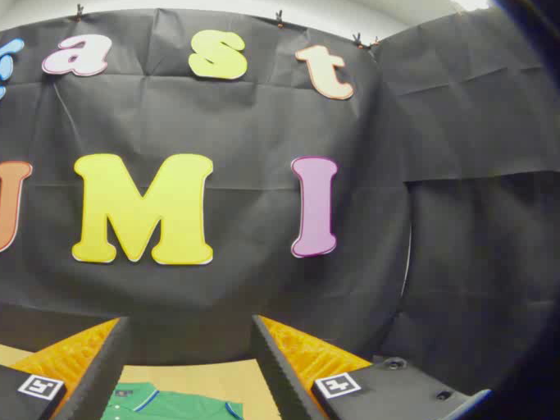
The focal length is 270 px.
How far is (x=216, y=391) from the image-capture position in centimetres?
49.2

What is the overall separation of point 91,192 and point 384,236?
2.969ft

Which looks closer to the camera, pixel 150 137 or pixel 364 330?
pixel 150 137

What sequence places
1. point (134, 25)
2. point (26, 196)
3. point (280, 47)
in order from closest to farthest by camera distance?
1. point (26, 196)
2. point (134, 25)
3. point (280, 47)

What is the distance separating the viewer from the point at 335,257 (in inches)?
30.89

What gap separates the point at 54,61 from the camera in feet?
1.570

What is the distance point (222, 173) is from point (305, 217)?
266 mm

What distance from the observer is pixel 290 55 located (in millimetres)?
871

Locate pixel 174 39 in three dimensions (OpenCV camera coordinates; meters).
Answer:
(-0.300, -0.675, 0.678)

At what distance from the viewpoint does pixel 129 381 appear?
449 millimetres

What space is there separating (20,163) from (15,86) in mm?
322

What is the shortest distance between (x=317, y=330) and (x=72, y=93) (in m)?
1.124

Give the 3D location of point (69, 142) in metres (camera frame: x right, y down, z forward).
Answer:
(-0.543, -0.214, 0.512)

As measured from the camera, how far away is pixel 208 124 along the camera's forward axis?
27.08 inches

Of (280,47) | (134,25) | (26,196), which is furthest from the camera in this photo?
(280,47)

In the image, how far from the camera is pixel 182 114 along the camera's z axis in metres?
0.662

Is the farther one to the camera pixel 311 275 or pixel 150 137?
pixel 311 275

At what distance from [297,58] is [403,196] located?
2.283 feet

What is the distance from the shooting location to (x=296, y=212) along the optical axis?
73.6cm

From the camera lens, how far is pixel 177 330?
1.925 feet

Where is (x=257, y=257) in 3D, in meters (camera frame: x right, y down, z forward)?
(-0.054, 0.139, 0.682)

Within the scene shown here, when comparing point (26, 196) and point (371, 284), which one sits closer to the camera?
point (26, 196)

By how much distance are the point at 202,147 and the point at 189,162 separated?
6.1cm
